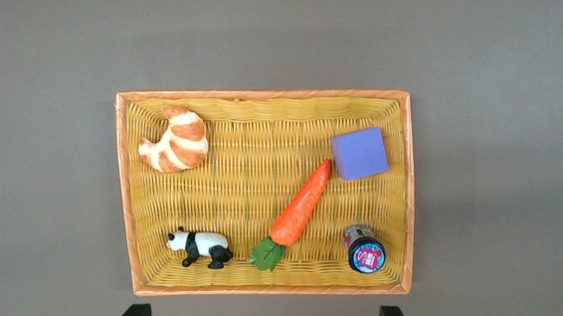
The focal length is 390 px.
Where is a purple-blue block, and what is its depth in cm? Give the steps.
Position in the image: (358, 151)
Opposite edges: (334, 159), (384, 149)
Apparent span = sqrt((384 - 334)^2 + (159 - 149)^2) = 51 px
Real span: about 6.8 cm
Depth = focal length * real span / apparent span = 390 * 6.8 / 51 = 52.0 cm
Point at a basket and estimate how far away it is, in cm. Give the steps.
Position in the image: (270, 136)
Opposite edges: (122, 193), (413, 191)
Apparent span = sqrt((413 - 122)^2 + (193 - 191)^2) = 291 px
Real span: about 39.9 cm
Depth = focal length * real span / apparent span = 390 * 39.9 / 291 = 53.5 cm
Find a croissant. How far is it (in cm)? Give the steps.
Position in the image: (181, 149)
Opposite edges: (159, 170), (196, 114)
Apparent span = sqrt((196 - 159)^2 + (170 - 114)^2) = 67 px
Real span: about 9.6 cm
Depth = focal length * real span / apparent span = 390 * 9.6 / 67 = 55.9 cm
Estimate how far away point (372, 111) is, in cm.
54.6
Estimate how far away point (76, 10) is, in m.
0.56
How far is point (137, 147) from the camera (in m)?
0.55
